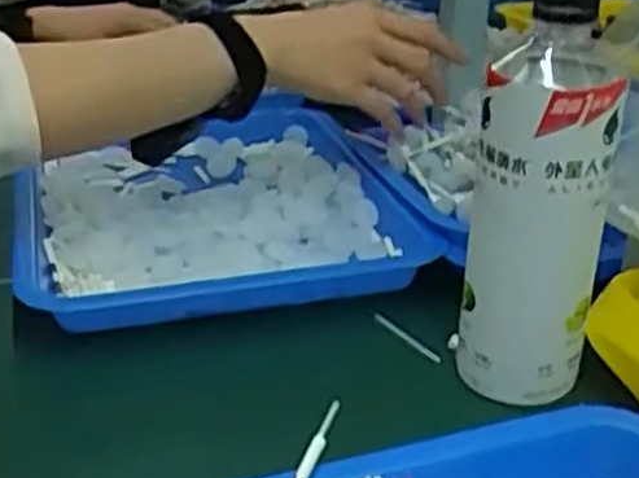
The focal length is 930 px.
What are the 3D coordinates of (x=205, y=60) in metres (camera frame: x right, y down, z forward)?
(-0.076, -0.120, 0.630)

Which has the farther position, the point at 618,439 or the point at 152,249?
the point at 152,249

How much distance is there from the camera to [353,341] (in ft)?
1.783

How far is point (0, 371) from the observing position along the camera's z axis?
0.561 meters

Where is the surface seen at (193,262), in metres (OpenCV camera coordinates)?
(-0.082, 0.015, 0.614)

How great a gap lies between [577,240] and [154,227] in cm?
30.5

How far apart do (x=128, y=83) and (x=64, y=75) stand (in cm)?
4.4

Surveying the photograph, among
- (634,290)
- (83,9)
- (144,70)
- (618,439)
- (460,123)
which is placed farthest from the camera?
(83,9)

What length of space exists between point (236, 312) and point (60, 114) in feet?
0.780

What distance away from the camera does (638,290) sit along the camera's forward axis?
515mm

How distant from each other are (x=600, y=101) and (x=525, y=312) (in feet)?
0.385

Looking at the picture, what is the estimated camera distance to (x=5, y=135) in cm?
53.4

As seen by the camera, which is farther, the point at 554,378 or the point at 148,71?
the point at 148,71

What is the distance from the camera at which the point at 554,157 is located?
429mm

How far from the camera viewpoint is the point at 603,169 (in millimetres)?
438

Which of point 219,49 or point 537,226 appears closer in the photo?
point 537,226

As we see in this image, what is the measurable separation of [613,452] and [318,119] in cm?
49.2

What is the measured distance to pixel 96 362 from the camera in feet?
1.792

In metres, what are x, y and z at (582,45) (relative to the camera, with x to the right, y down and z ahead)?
(0.128, -0.094, 0.448)

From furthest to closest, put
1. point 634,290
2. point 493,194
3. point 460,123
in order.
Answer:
point 460,123
point 634,290
point 493,194

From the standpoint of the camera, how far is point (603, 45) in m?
0.452

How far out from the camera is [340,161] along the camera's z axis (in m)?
0.741

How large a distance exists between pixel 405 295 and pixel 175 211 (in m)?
0.190
